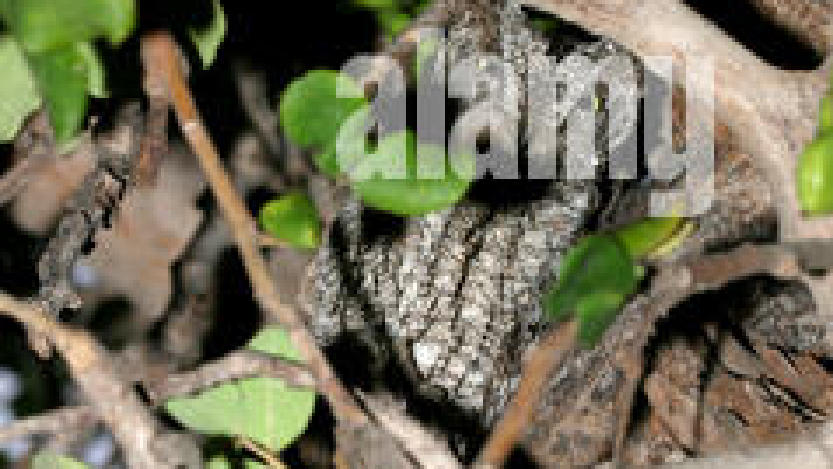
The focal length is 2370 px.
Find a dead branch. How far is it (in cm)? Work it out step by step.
Pixel: (243, 225)
Endpoints: (148, 36), (348, 428)
Size in pixels = sqrt((348 - 148)^2 + (428 - 36)^2) = 440 px
True size ≈ 16.3 cm
Depth = focal length * true size / size in pixels = 2370 * 16.3 / 440 = 87.8 cm
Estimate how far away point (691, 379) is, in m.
1.263
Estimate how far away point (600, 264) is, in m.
0.805
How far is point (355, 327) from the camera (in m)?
1.243
